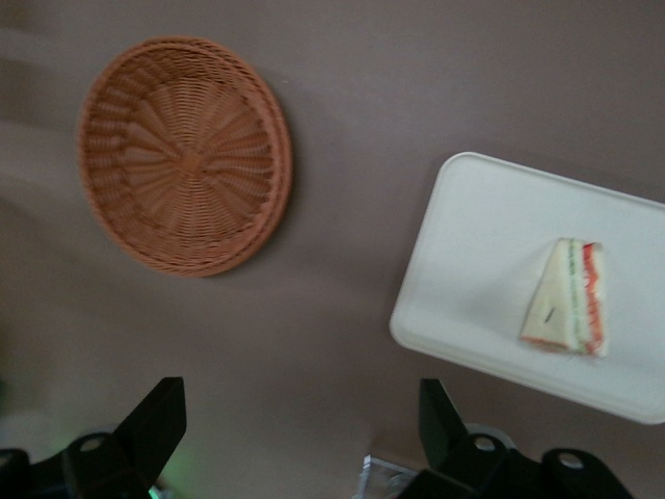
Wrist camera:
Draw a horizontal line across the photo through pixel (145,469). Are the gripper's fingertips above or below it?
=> above
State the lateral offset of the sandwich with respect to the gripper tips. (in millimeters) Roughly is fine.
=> right 290 mm
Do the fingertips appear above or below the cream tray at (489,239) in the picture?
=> below
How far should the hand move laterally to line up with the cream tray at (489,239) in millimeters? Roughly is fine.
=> right 209 mm
